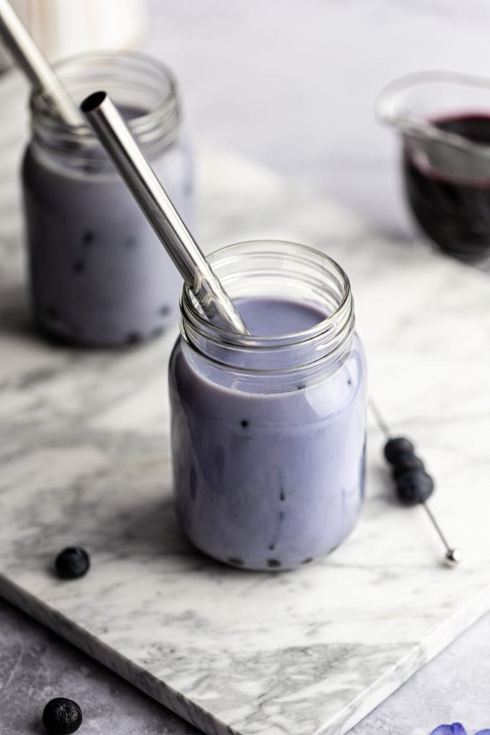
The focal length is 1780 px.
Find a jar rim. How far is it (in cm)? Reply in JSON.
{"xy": [275, 346], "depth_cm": 67.3}
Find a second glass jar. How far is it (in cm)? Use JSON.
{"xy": [100, 211], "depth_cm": 80.6}
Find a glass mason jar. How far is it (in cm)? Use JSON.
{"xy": [270, 410], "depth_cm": 68.4}
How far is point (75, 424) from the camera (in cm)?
81.1
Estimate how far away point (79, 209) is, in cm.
80.6
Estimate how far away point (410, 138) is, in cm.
92.4
